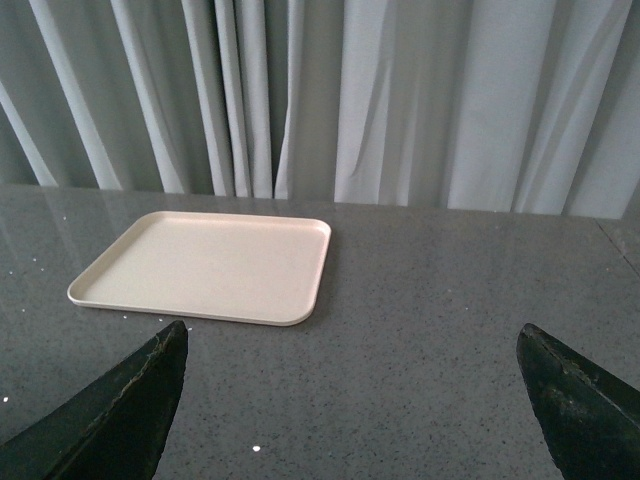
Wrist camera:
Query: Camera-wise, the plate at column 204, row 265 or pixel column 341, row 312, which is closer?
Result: Pixel column 341, row 312.
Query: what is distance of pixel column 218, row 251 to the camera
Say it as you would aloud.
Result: Five hundred sixty-four millimetres.
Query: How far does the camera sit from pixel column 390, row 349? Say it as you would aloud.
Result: Four hundred eight millimetres.
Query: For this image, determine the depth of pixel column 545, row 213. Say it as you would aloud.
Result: Six hundred thirty-two millimetres.
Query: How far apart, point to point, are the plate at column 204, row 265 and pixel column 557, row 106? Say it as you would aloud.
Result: Five hundred eighteen millimetres.
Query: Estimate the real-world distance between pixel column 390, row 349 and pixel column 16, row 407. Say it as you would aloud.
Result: Three hundred fifty-two millimetres.
